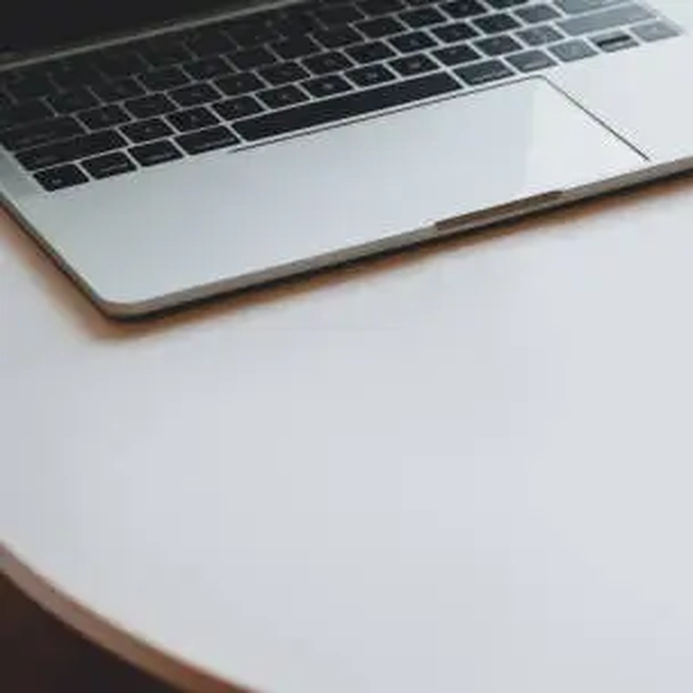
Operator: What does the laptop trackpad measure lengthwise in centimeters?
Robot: 14.2 cm
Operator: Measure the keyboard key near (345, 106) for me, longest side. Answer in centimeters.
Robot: 8.9 cm
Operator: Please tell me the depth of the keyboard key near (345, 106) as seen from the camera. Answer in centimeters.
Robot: 113.7 cm
